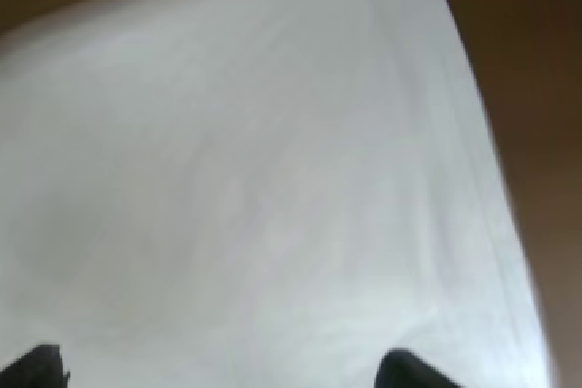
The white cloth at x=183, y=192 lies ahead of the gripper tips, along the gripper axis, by 39.2 cm.
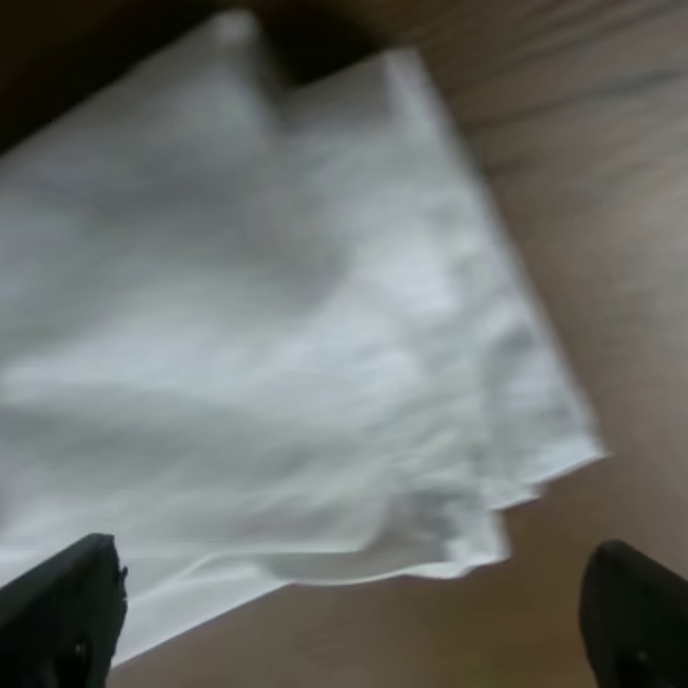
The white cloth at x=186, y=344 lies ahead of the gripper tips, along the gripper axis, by 7.0 cm.
